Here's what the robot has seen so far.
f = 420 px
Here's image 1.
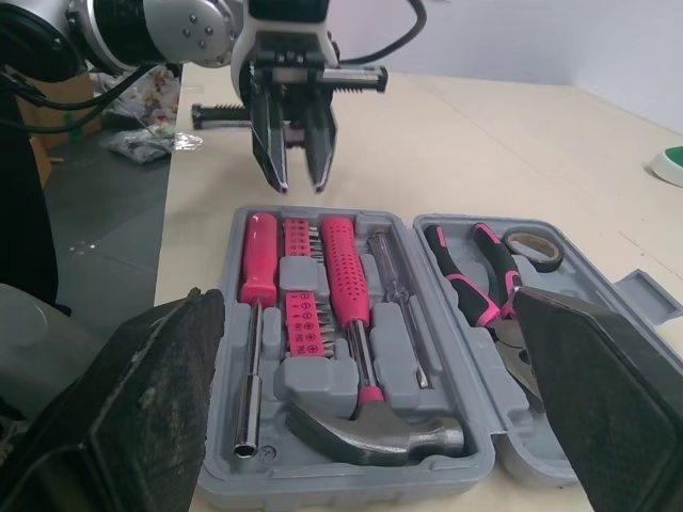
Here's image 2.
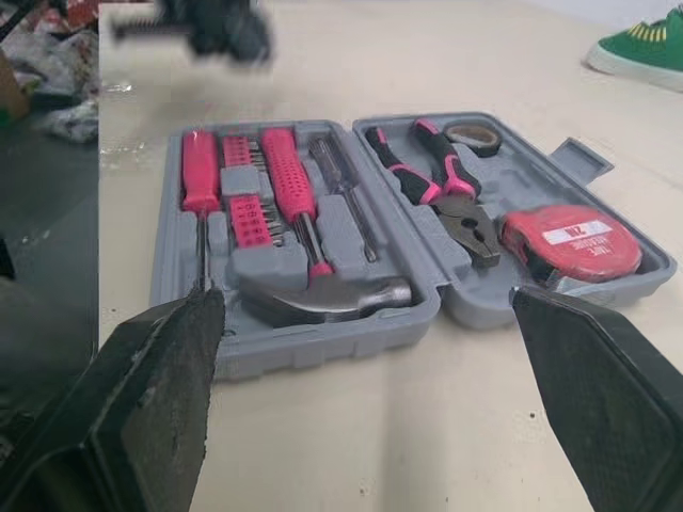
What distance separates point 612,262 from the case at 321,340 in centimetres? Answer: 14.8
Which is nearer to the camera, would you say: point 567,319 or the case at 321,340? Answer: point 567,319
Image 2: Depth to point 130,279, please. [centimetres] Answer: 20.5
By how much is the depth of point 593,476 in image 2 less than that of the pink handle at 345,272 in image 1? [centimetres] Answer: 18.1
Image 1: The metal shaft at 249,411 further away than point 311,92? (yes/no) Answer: no
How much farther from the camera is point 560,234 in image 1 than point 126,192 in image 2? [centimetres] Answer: 6.2
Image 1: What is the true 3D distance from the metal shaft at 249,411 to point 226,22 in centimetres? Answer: 25.0
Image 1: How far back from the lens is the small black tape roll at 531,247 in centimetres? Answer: 32.0
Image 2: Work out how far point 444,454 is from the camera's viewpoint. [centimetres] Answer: 14.8
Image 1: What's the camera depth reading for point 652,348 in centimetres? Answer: 6.5
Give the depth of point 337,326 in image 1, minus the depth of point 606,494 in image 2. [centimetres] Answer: 16.2
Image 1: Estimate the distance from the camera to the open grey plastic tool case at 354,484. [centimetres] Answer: 15.0
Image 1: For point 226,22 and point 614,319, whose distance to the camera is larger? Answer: point 226,22
